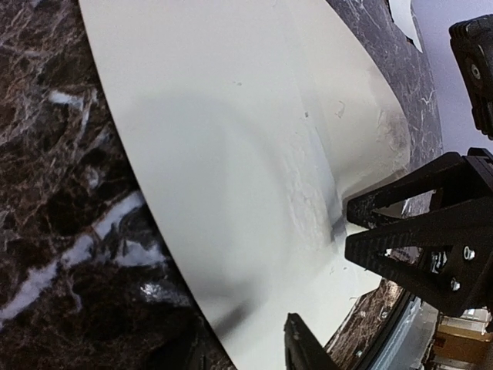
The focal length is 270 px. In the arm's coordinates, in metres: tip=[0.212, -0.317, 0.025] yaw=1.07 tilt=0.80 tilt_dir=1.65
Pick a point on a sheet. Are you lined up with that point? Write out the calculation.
Sheet: at (256, 113)
Going straight down, the gripper lands at: (228, 316)
Gap right in the image ≈ 0.016 m
Gap up in the image ≈ 0.084 m
Image right, in the arm's axes = (cos(yaw), sin(yaw)) = (cos(1.07), sin(1.07)) = (0.480, 0.877)
Image up, in the arm's axes = (-sin(yaw), cos(yaw)) = (-0.877, 0.480)
Move = gap right × image right + gap up × image up = 0.016 × (0.480, 0.877) + 0.084 × (-0.877, 0.480) = (-0.066, 0.054) m
Goal = tip + move = (0.212, -0.317) + (-0.066, 0.054) = (0.146, -0.263) m
Length of the move = √((-0.066)² + 0.054²) = 0.085 m
Lined up (within 0.02 m)? 0.085 ≥ 0.02, so no
